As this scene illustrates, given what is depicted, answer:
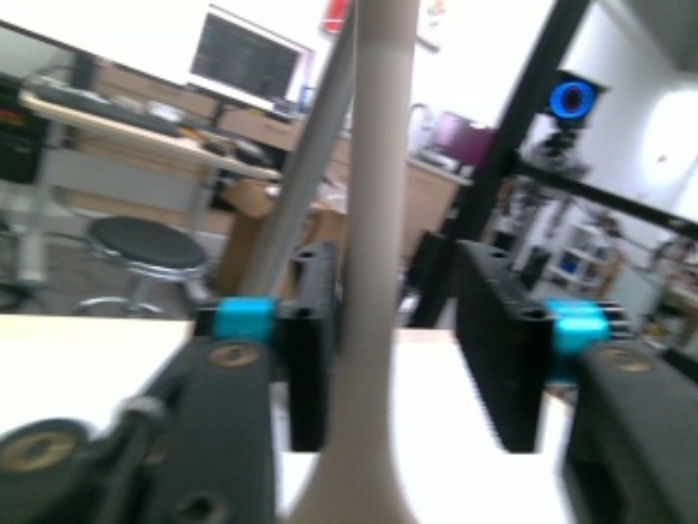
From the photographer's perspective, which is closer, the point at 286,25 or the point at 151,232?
the point at 151,232

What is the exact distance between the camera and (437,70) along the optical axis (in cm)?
372.1

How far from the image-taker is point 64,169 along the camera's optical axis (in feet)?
5.82

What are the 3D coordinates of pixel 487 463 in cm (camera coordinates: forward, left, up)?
(51.0, -15.0, -21.9)

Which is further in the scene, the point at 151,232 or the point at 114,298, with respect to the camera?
the point at 114,298

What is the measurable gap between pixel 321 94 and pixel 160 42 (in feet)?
5.33

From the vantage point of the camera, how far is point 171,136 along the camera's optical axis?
1605mm

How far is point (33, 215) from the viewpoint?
1.82m

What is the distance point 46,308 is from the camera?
1.55m

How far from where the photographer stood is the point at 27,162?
2306 millimetres

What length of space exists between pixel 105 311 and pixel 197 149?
24.38 inches

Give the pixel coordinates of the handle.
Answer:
[376, 219]

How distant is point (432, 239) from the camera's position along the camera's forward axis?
3140mm

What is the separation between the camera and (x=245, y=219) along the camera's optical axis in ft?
6.28

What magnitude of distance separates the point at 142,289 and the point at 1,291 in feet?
1.75

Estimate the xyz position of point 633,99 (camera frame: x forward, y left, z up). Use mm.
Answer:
(5070, -3088, 1764)

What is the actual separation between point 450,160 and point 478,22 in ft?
3.58

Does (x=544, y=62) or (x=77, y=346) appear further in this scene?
(x=544, y=62)
